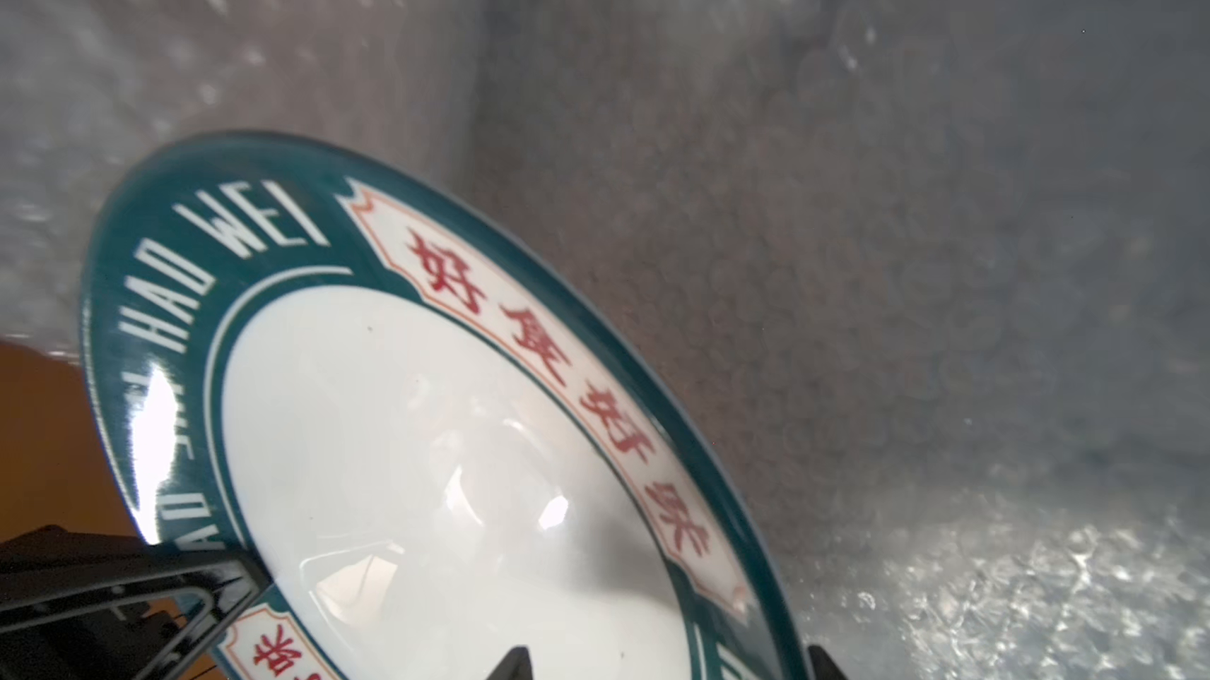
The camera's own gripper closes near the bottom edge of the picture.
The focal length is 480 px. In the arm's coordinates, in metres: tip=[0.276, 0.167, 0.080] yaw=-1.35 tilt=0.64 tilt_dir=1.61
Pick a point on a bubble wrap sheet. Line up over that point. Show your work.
Bubble wrap sheet: pixel (963, 240)
Where the gripper would land: (697, 642)
Gap right in the picture ~ 0.028 m
Gap up in the picture ~ 0.077 m
Picture right, in the arm's axes = (cos(yaw), sin(yaw)) = (cos(-1.35), sin(-1.35)) = (0.219, -0.976)
Picture up, in the arm's axes = (-sin(yaw), cos(yaw)) = (0.976, 0.219)
Move = gap right * picture right + gap up * picture up = 0.028 * (0.219, -0.976) + 0.077 * (0.976, 0.219) = (0.081, -0.010) m
Goal = tip + move = (0.276, 0.167) + (0.081, -0.010) = (0.357, 0.157) m
Length of the move = sqrt(0.081**2 + (-0.010)**2) = 0.082 m
Lined up to begin with (within 0.02 m)? 0.082 >= 0.02, so no
